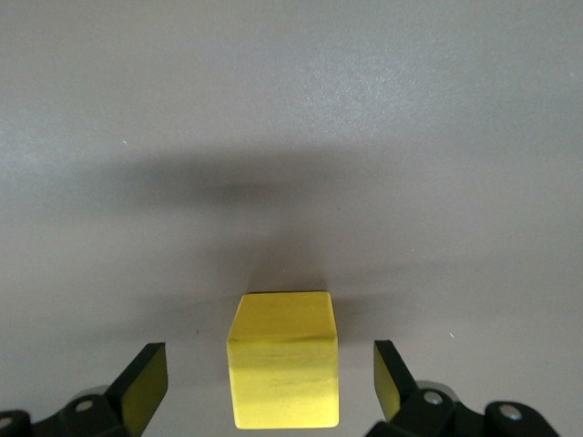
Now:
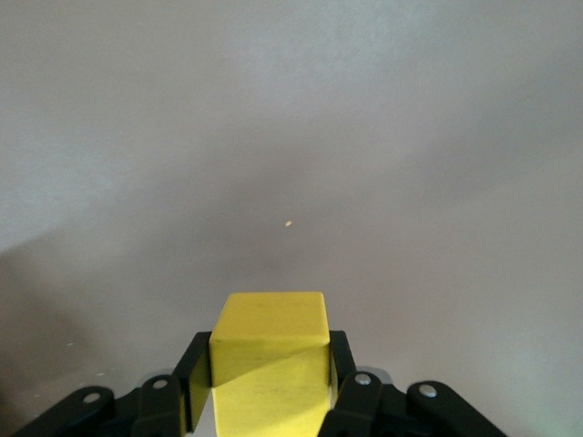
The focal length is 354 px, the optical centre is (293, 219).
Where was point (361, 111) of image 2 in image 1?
[94, 249]
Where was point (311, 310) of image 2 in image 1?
moved
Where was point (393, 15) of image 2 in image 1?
[166, 122]
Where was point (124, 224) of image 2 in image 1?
out of view
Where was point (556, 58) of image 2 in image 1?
[408, 271]
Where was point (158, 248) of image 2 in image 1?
out of view
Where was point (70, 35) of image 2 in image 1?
out of view
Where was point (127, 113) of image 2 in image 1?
out of view
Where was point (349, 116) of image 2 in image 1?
[74, 250]
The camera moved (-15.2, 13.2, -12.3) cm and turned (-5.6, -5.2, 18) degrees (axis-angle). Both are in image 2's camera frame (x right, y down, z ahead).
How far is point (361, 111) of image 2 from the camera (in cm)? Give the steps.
Match in image 1: (94, 249)
Lens distortion: small
With the camera's turn undone = (94, 249) rotated by (5.6, 5.2, -18) degrees = (148, 266)
Disparity in x = 148 − 361 = -213 px
Pixels from centre = 148 − 293 = -145 px
Depth = (focal length × move right − pixels from centre × move ahead) / disparity = (354 × (-15.2) − (-145) × (-12.3)) / (-213) = (-5380.8 − 1783.5) / (-213) = -7164.3 / (-213) = 33.6 cm
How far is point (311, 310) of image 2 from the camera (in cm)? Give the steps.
Match in image 1: it moved, so can't triangulate
Depth ≈ 16.8 cm
